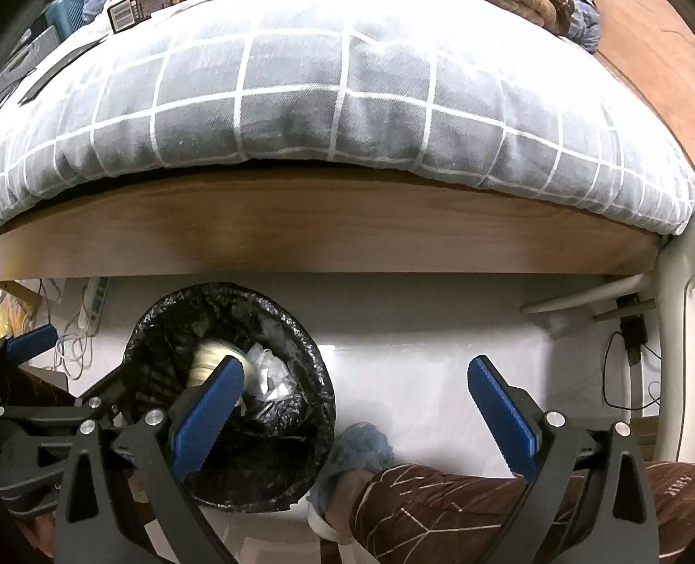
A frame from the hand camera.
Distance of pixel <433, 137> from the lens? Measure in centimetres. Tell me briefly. The distance between the lens and pixel <433, 137> is 12.8 centimetres.
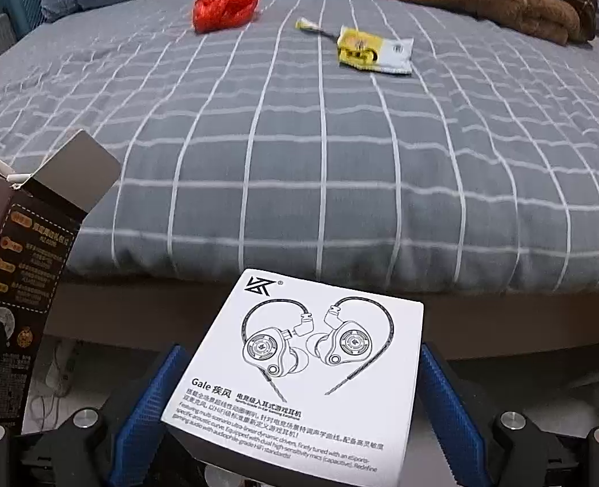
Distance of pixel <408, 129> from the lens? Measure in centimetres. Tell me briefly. The distance between the lens and pixel <408, 129> is 24.2 centimetres.
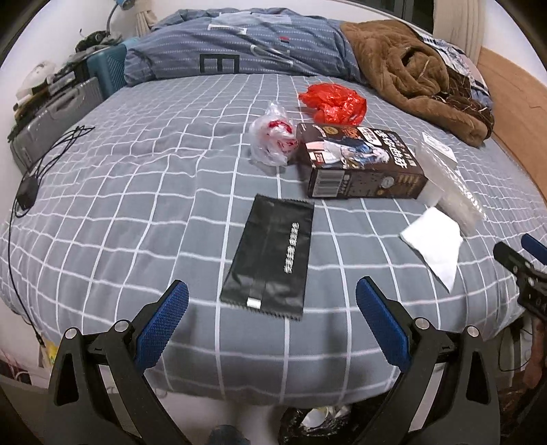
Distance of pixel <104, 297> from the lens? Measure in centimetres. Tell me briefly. The distance between the lens and pixel <104, 297> is 14.1 centimetres.
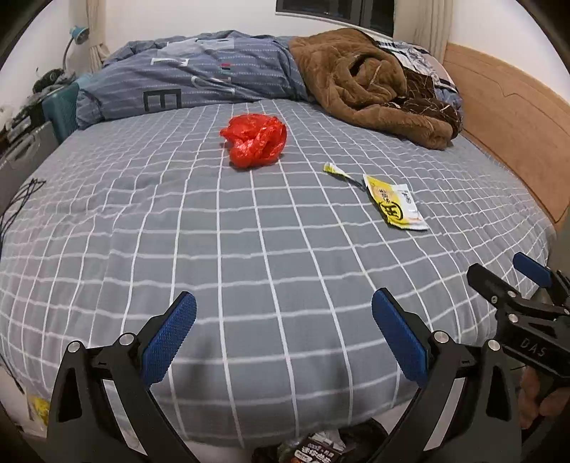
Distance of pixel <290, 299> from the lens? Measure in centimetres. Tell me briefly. The distance between the lens and pixel <290, 299> is 19.2 centimetres.
